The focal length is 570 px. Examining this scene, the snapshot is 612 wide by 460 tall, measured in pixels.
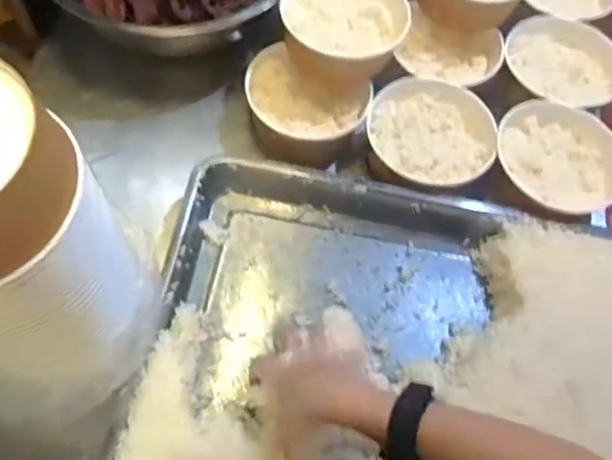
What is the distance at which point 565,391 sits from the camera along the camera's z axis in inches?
23.12

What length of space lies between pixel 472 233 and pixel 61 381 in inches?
18.95

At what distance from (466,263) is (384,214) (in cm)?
11.3

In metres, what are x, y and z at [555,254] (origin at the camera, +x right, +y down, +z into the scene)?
(0.285, 0.028, 0.663)

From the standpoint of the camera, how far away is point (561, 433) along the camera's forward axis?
22.21 inches

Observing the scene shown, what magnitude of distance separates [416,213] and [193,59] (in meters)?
0.391

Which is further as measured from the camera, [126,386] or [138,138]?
[138,138]

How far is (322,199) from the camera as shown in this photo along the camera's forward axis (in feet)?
2.269

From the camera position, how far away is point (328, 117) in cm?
72.3

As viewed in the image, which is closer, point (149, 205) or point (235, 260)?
point (235, 260)

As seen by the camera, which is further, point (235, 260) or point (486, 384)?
point (235, 260)

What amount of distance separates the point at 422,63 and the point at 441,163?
161 mm

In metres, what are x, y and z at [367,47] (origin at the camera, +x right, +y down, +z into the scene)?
(0.078, -0.232, 0.728)

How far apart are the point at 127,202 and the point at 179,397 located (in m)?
0.373

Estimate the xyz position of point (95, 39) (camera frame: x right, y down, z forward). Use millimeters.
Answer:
(-291, -263, 779)

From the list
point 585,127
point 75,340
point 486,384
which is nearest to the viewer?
point 75,340

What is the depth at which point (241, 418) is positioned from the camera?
56.9cm

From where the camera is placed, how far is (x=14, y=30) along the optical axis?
5.667 ft

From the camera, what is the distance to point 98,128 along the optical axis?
80.5cm

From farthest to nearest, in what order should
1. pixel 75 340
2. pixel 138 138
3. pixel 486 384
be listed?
pixel 138 138, pixel 486 384, pixel 75 340

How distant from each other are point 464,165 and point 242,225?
0.931 feet

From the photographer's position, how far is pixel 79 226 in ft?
1.648

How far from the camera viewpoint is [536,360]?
1.961 ft
